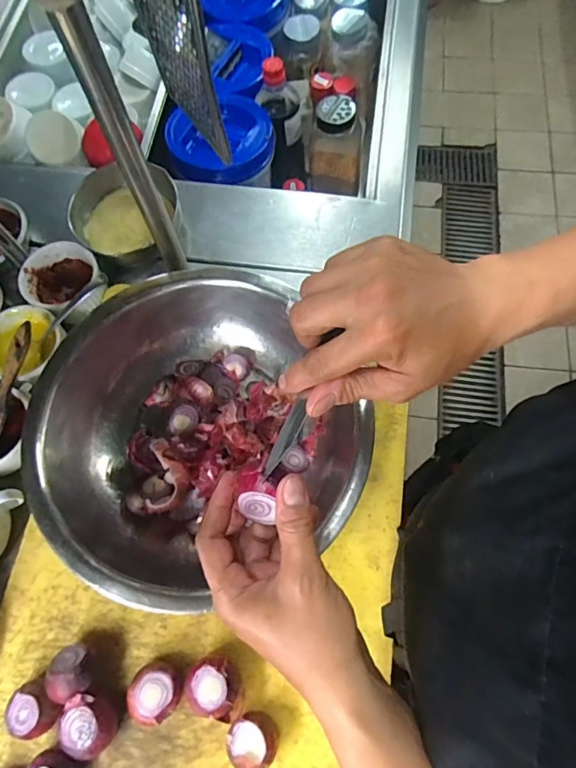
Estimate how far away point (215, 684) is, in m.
0.397
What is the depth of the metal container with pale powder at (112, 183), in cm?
61.4
